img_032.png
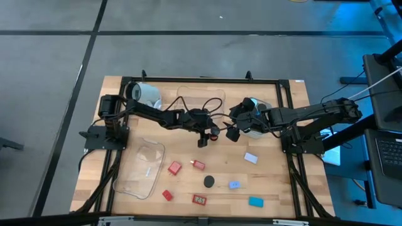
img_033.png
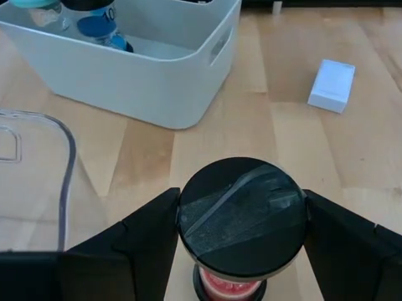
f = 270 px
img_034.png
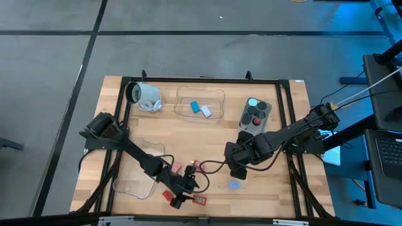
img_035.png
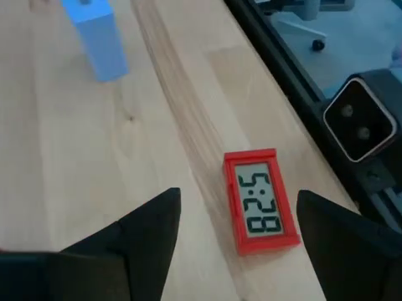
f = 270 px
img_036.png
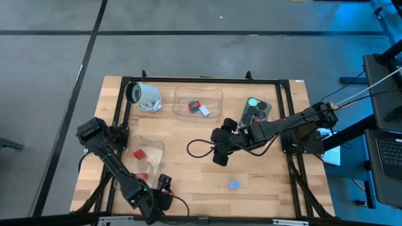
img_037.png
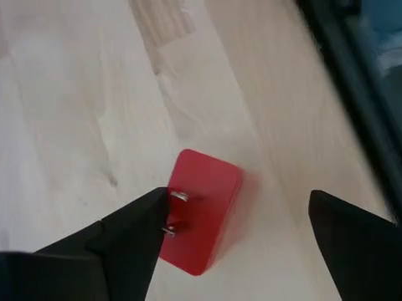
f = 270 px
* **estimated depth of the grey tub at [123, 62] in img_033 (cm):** 20.6
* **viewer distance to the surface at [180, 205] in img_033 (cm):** 10.0
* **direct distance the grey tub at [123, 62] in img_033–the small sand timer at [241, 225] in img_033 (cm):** 16.4
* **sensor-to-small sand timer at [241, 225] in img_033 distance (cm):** 9.1
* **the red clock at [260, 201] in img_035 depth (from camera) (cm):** 16.4
